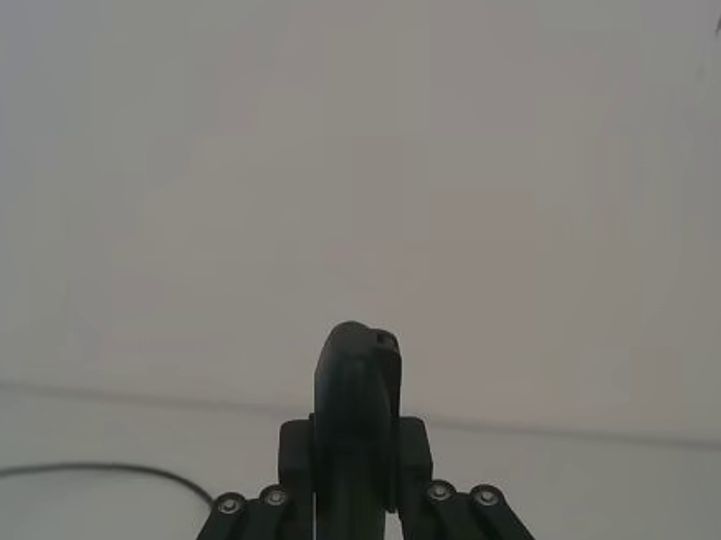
**How much further from the camera does point (682, 407) appear to be than point (291, 516), in centimeters? Round it. Spell it out.**
forty centimetres

**Depth of point (530, 278) from the viewer, in centimeters? Round it. Spell it out.**
fifty-three centimetres

**Report the depth value at point (548, 350). Measure in centimeters. Round it. Spell it out.**
fifty-five centimetres

**If I'm looking through this camera, how far away is point (237, 374), in centimeters? Round it. Spell it out.**
sixty-two centimetres

**I need to know: is point (487, 352) nearer the camera than point (635, 43) is?**
no

